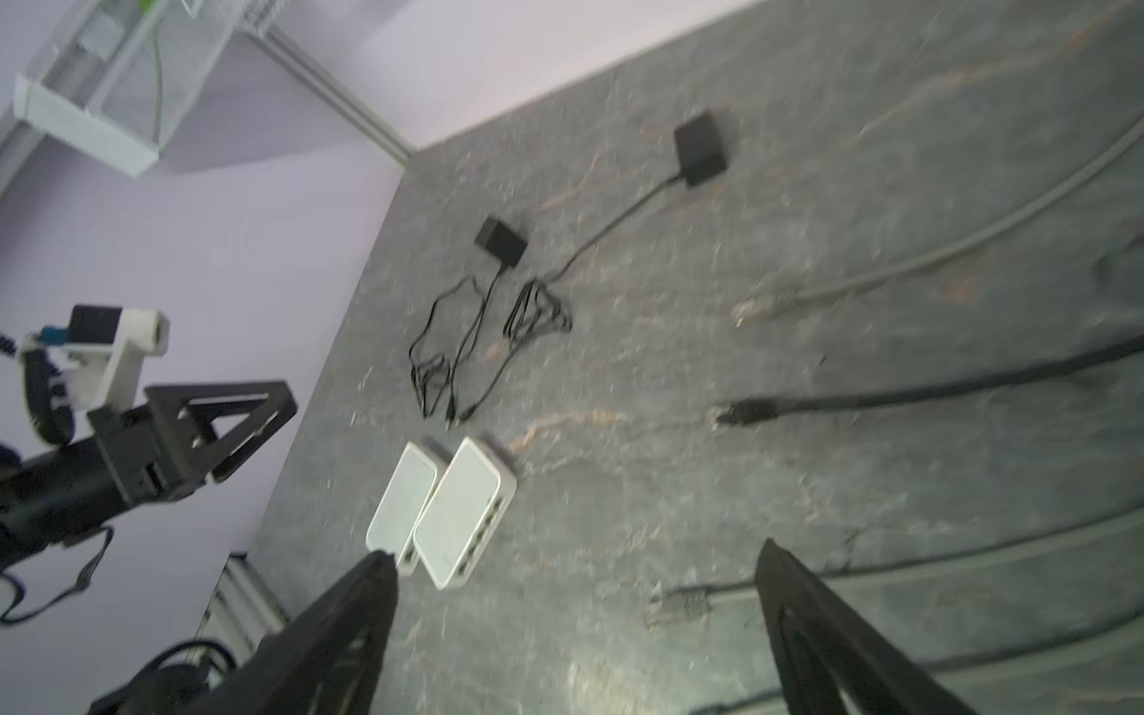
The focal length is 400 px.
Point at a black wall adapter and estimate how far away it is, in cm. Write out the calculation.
Position in the image: (697, 135)
Edges: (689, 121), (708, 180)
Size in pixels = sqrt((708 - 689)**2 + (180 - 121)**2) = 62 px
Physical size ~ 5.3 cm
Distance from the camera = focal length * physical size / size in pixels = 400 * 5.3 / 62 = 34.2 cm
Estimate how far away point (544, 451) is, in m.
0.356
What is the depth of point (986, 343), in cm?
21.6
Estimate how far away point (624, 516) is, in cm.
29.5
